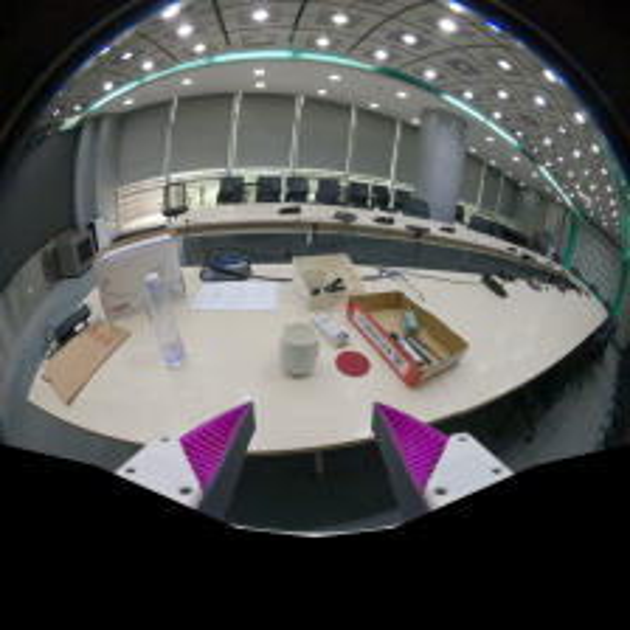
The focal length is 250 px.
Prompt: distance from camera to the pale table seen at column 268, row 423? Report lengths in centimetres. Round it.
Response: Around 45 centimetres.

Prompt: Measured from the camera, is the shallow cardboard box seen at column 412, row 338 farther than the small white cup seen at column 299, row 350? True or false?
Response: True.

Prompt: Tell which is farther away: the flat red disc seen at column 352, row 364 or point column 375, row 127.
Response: Point column 375, row 127.

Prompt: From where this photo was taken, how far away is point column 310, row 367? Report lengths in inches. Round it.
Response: Around 22 inches.

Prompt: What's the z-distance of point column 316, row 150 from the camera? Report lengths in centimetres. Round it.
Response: Around 477 centimetres.

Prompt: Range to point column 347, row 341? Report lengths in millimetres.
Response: Around 671 millimetres.

